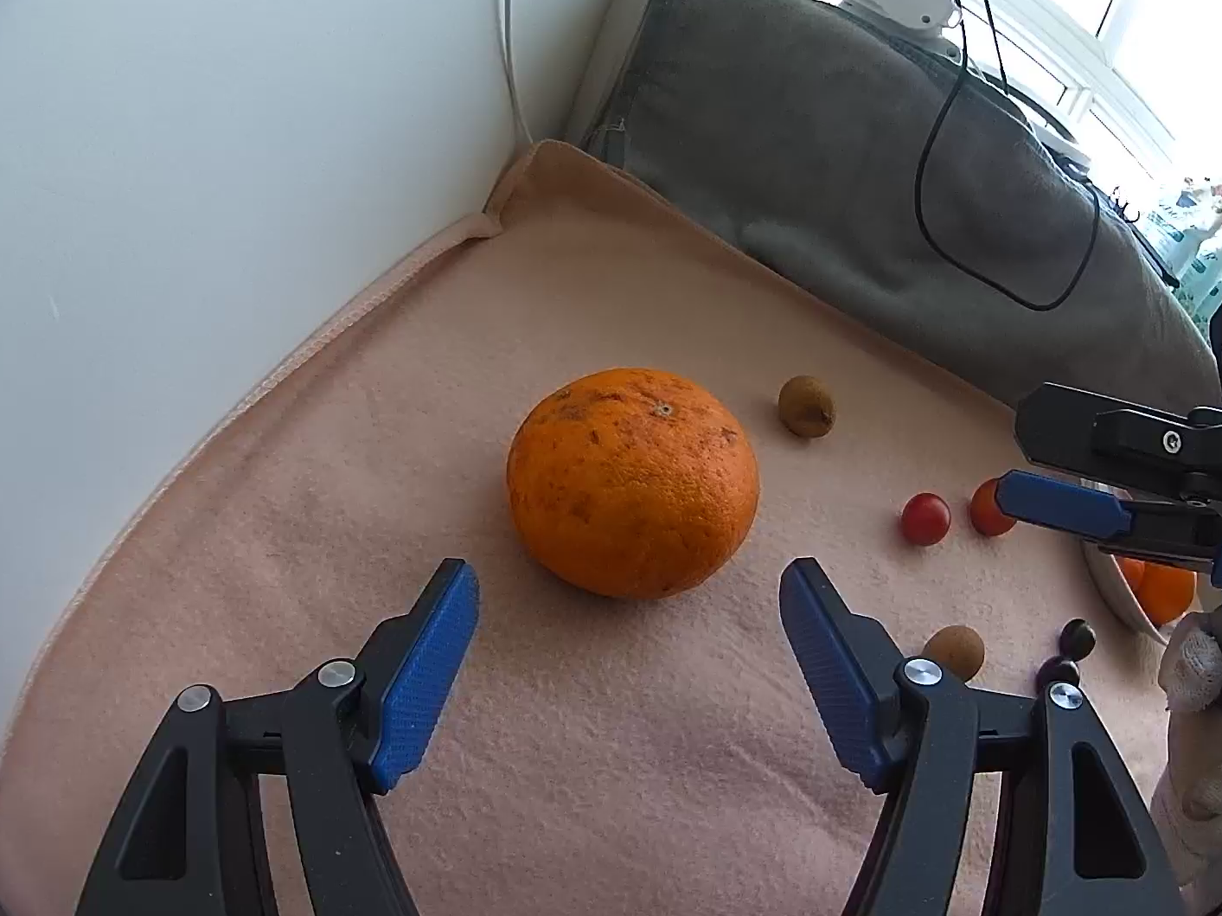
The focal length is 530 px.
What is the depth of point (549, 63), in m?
0.238
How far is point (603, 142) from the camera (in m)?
0.304
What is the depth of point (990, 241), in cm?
27.6
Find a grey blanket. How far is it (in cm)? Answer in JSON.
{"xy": [767, 112], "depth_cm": 28.2}
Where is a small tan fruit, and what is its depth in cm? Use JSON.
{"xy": [805, 404], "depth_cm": 23.2}
